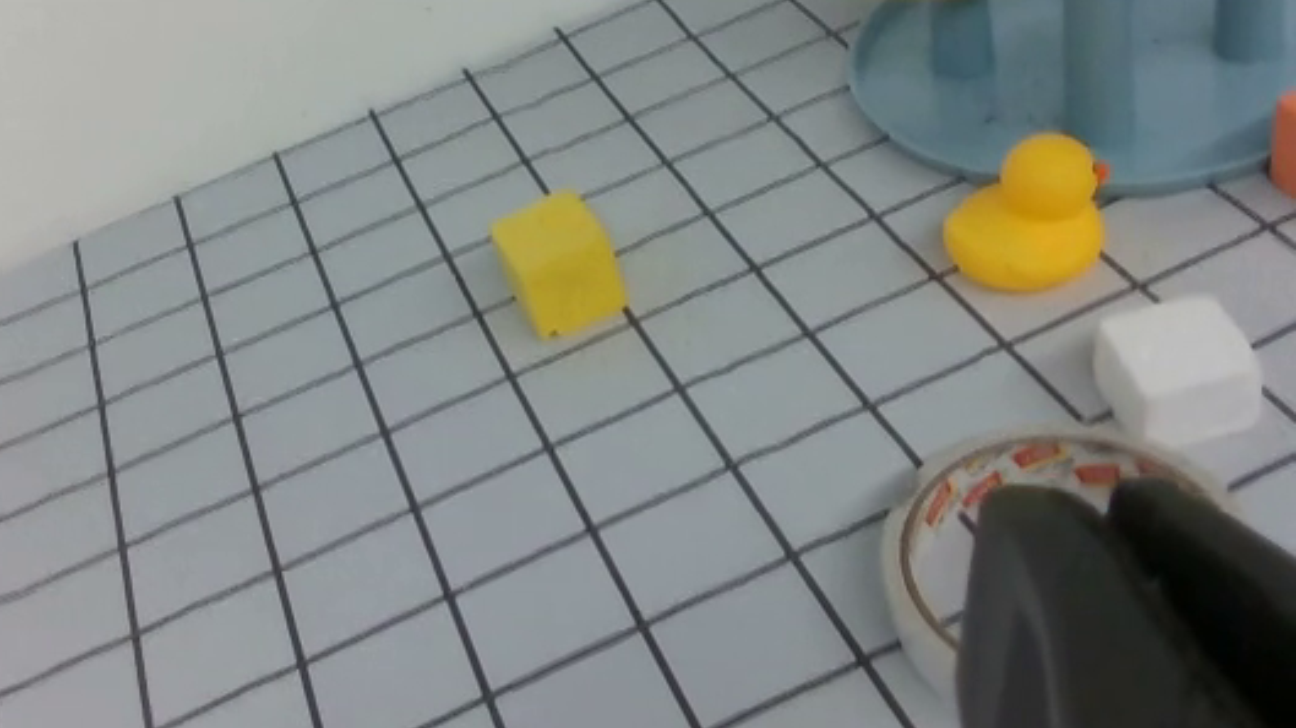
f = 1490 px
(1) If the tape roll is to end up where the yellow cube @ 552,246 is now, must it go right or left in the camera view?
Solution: left
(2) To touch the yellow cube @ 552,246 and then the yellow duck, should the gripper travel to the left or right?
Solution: right
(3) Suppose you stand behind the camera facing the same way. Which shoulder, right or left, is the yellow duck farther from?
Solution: left
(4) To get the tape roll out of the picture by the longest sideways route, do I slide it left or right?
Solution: left
